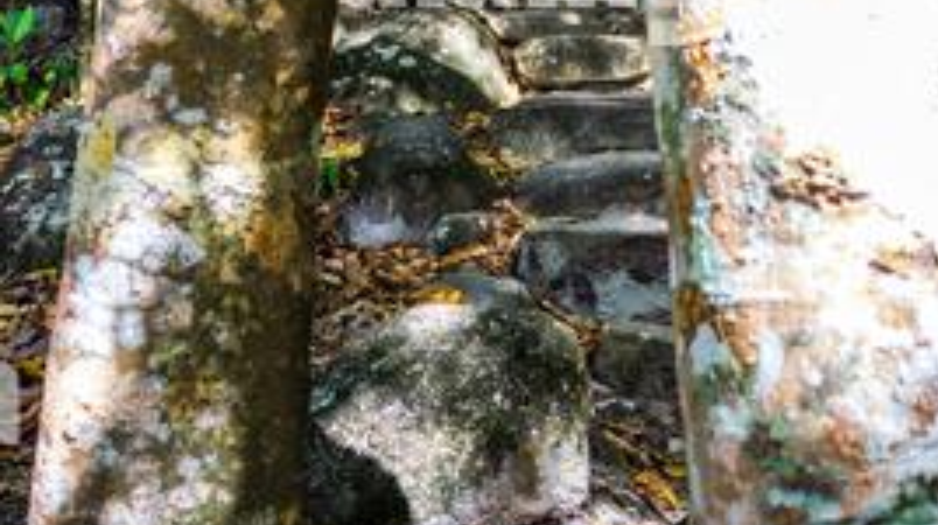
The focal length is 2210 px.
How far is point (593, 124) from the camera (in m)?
6.890
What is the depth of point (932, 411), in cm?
293.4
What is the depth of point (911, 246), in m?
2.962
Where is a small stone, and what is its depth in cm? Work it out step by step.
Pixel: (453, 425)
Edges: (309, 477), (586, 376)
Size in the image = sqrt((586 - 309)^2 + (477 - 376)^2) = 295 px
True size: about 63.4 cm
Distance = focal length * true size / size in the image = 2210 * 63.4 / 295 = 475.0 cm
